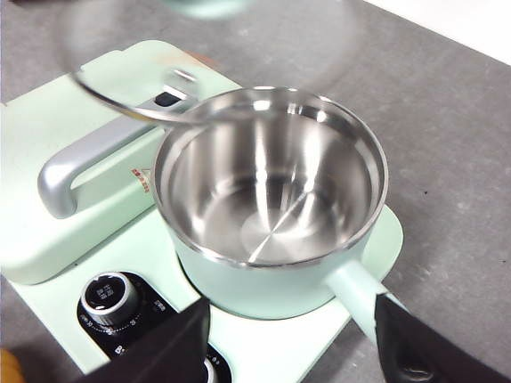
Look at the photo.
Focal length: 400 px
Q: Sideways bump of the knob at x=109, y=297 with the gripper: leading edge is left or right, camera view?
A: Left
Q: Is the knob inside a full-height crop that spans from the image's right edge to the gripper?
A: No
